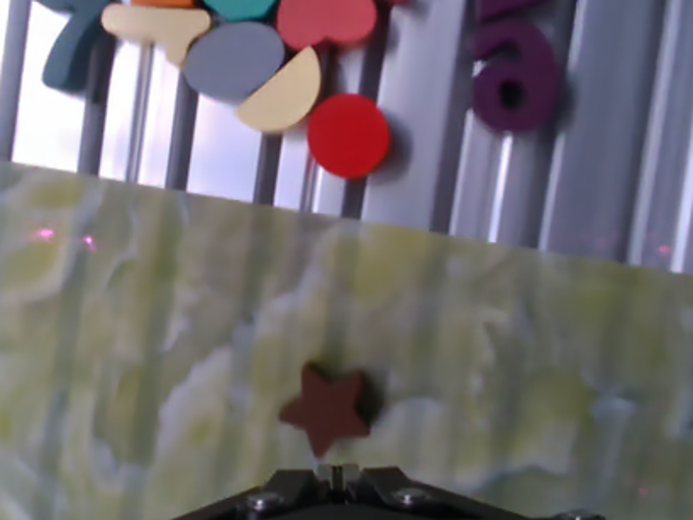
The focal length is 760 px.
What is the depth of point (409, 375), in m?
0.338
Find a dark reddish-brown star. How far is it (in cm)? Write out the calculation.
Position in the image: (322, 412)
Opposite edges: (320, 372), (326, 453)
Apparent size = √((326 − 320)² + (453 − 372)²) = 81 px
Real size ≈ 3.5 cm
Distance = focal length × real size / apparent size = 760 × 3.5 / 81 = 32.8 cm
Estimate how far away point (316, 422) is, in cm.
32.7
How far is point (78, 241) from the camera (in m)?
0.343
